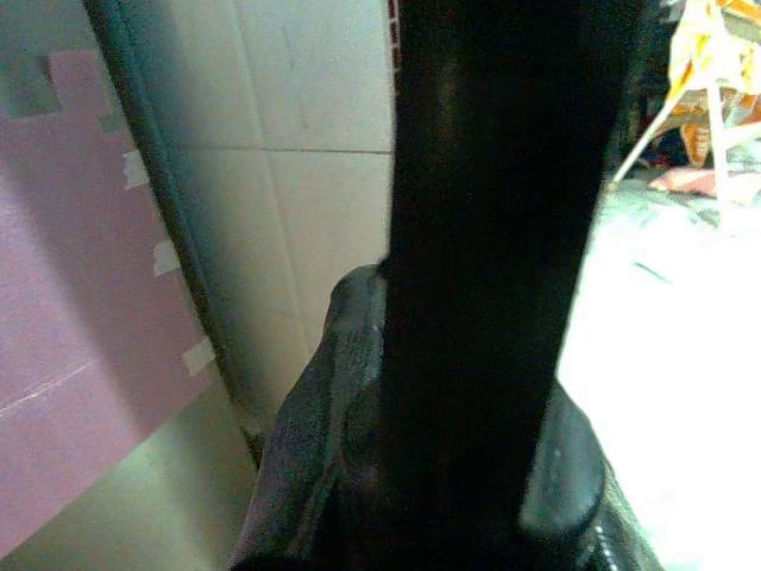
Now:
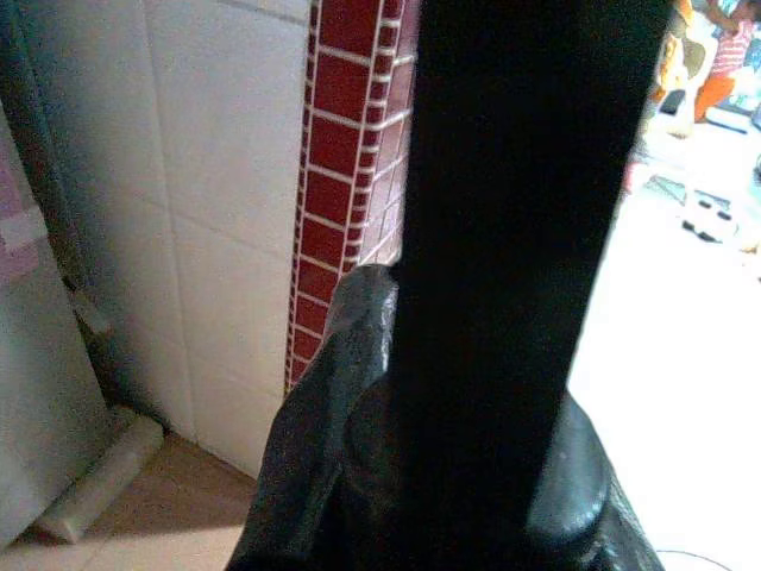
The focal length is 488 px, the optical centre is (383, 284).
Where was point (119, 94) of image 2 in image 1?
[264, 238]
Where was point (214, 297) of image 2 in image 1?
hidden
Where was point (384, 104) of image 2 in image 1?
hidden
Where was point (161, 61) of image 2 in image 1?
[294, 207]
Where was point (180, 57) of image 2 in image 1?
[308, 202]
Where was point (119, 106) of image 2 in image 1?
[264, 247]
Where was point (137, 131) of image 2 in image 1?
[280, 264]
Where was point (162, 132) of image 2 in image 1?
[299, 261]
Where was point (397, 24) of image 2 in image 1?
hidden
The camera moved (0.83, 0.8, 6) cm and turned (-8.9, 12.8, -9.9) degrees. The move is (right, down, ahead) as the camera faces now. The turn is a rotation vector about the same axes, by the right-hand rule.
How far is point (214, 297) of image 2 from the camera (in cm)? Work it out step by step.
Same point in image 1: hidden, so can't triangulate
Depth by eye ≈ 61.9 cm
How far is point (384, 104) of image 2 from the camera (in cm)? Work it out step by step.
Same point in image 1: hidden, so can't triangulate
Depth by eye ≈ 40.9 cm
